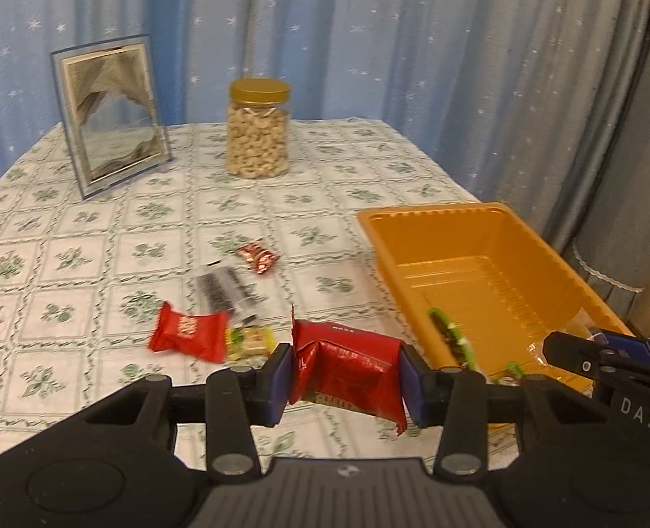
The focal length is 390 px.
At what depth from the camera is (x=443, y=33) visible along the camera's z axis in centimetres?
84.7

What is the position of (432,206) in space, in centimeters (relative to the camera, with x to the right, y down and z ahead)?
(12.5, -6.7, 44.1)

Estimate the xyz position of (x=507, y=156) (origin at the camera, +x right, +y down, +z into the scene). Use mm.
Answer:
(627, -371, 1205)

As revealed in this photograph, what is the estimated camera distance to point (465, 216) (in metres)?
0.451

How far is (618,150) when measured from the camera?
3.267ft

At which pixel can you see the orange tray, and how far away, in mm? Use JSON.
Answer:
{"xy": [467, 262], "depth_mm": 469}

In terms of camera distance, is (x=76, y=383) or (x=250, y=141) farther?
(x=250, y=141)

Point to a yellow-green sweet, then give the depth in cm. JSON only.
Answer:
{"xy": [249, 340], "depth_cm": 32.8}

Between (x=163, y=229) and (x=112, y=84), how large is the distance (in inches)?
9.62

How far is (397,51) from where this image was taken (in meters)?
0.825

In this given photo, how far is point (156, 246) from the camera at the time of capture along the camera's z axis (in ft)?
1.410

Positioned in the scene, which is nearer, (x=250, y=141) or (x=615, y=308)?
(x=250, y=141)

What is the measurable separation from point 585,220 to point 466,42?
0.804 metres

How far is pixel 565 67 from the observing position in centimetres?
97.3

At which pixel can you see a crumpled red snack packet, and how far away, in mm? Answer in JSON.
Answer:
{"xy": [350, 372], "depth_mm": 138}

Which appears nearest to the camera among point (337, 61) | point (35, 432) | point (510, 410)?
point (510, 410)

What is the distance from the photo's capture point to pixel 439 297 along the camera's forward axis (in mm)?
416

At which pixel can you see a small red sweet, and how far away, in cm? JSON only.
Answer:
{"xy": [259, 255], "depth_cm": 42.0}

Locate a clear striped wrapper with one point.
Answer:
(227, 291)

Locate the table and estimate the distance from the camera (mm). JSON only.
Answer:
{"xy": [97, 252], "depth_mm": 408}

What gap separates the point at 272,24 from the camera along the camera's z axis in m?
0.697

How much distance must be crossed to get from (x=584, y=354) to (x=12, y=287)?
528 millimetres

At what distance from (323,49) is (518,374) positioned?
2.579ft
